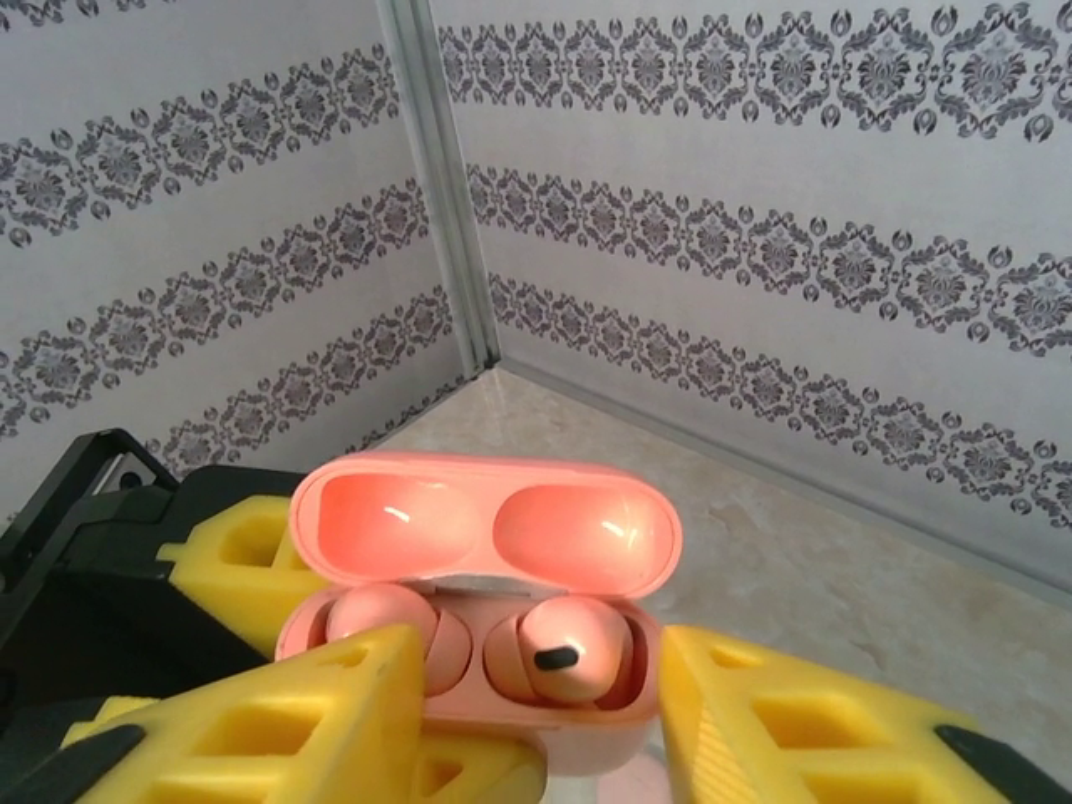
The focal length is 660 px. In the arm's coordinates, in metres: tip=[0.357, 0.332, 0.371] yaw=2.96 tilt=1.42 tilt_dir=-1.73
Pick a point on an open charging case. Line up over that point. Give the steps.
Open charging case: pixel (486, 528)
Where the gripper would land: (540, 657)
Offset right in the image ≈ -0.006 m
Offset up in the image ≈ 0.015 m
Image right, in the arm's axes = (cos(yaw), sin(yaw)) = (cos(2.96), sin(2.96)) = (-0.984, 0.181)
Image up, in the arm's axes = (-sin(yaw), cos(yaw)) = (-0.181, -0.984)
Move = offset right × image right + offset up × image up = -0.006 × (-0.984, 0.181) + 0.015 × (-0.181, -0.984) = (0.003, -0.016) m
Target = tip + move = (0.357, 0.332) + (0.003, -0.016) = (0.360, 0.316) m
Length of the move = √(0.003² + (-0.016)²) = 0.016 m
Already lined up (within 0.02 m)? 0.016 < 0.02, so yes
